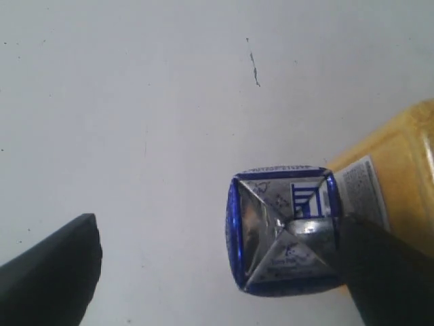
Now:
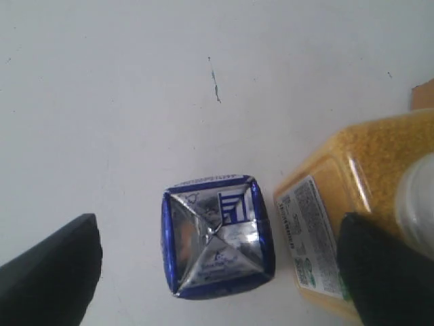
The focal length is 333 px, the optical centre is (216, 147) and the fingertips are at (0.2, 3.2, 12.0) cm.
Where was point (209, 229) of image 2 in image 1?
[278, 222]
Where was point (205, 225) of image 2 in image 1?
[275, 217]
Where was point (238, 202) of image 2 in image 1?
[312, 196]
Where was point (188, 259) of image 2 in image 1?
[255, 251]
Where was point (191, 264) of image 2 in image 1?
[259, 257]
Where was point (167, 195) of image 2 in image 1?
[236, 181]
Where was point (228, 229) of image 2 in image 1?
[301, 224]
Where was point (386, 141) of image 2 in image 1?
out of view
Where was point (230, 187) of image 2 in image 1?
[304, 178]
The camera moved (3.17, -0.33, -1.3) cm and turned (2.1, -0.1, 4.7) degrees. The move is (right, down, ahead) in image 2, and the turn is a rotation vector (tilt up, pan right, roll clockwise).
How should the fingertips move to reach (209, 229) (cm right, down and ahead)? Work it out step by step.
In image 1: (278, 222)
Lens distortion: small
With the camera's turn undone = (278, 222) rotated by (-2.1, 0.1, -4.7) degrees = (286, 230)
Parallax in x = 286 - 209 = 77 px
Pixels from centre = 286 - 216 = 70 px
Depth = (focal length · move right - pixels from centre · move ahead) / parallax = (333 · 3.17 - 70 · (-1.3)) / 77 = (1055.61 - (-91)) / 77 = 1146.61 / 77 = 14.9 cm
Right of the camera = (x - centre x) · depth / focal length = (209 - 216) · 14.9 / 333 = -0.3 cm
Down from the camera = (y - centre y) · depth / focal length = (229 - 147) · 14.9 / 333 = 3.7 cm
Offset = (right, down, depth) - fingertips = (-0.3, 3.7, 14.9) - (0.2, 3.2, 12.0) = (-0.5, 0.5, 2.9) cm
Between the fingers? no
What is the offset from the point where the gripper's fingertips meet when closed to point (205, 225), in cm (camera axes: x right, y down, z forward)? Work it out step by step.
In image 1: (275, 217)
Lens distortion: small
With the camera's turn undone = (275, 217) rotated by (-2.1, 0.1, -4.7) degrees = (282, 225)
Parallax in x = 282 - 205 = 77 px
Pixels from centre = 282 - 216 = 66 px
Depth = (focal length · move right - pixels from centre · move ahead) / parallax = (333 · 3.17 - 66 · (-1.3)) / 77 = (1055.61 - (-85.8)) / 77 = 1141.41 / 77 = 14.8 cm
Right of the camera = (x - centre x) · depth / focal length = (205 - 216) · 14.8 / 333 = -0.5 cm
Down from the camera = (y - centre y) · depth / focal length = (225 - 147) · 14.8 / 333 = 3.5 cm
Offset = (right, down, depth) - fingertips = (-0.5, 3.5, 14.8) - (0.2, 3.2, 12.0) = (-0.7, 0.3, 2.8) cm
Between the fingers? no
